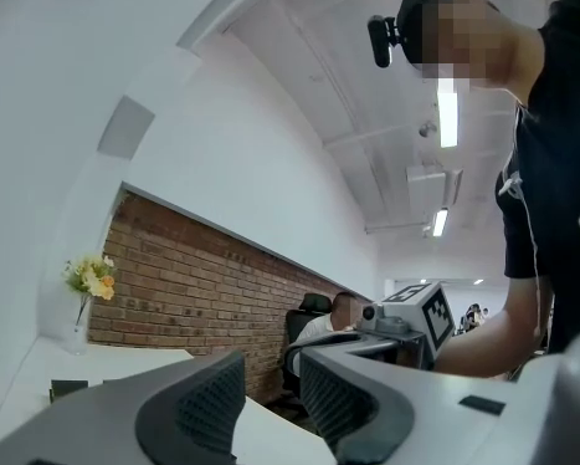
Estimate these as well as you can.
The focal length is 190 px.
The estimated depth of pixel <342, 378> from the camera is 7 centimetres.
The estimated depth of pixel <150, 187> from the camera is 69 centimetres.
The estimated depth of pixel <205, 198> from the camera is 92 centimetres.
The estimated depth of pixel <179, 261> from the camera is 87 centimetres.
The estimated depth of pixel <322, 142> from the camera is 228 centimetres.
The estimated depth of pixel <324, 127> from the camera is 209 centimetres.
